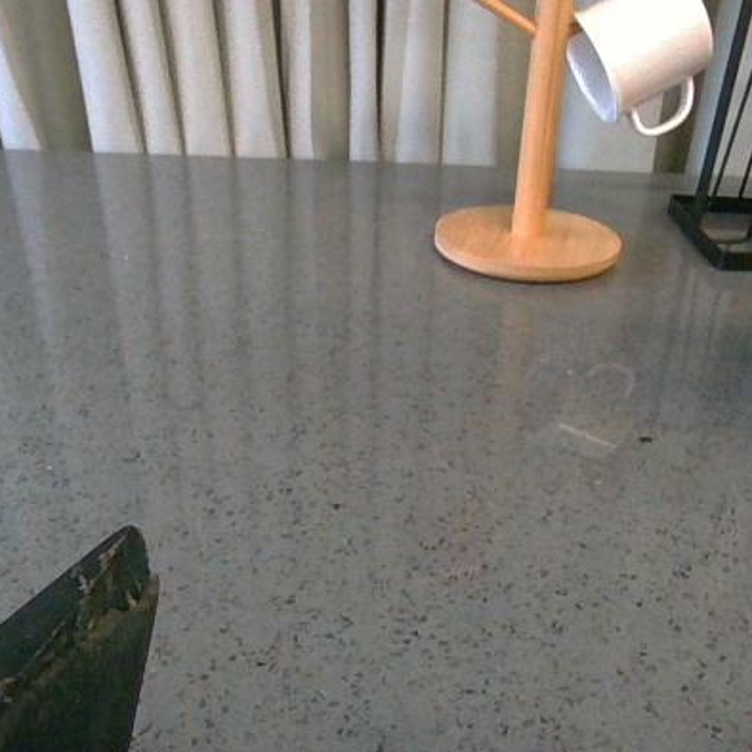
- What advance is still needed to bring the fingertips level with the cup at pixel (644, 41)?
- around 39.7 centimeters
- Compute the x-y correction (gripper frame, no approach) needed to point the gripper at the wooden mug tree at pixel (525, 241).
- right: 8.4 centimeters, down: 10.7 centimeters
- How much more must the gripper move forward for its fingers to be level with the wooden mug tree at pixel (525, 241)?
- around 41.1 centimeters
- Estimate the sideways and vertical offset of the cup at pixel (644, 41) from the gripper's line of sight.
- right: 13.9 centimeters, up: 2.0 centimeters
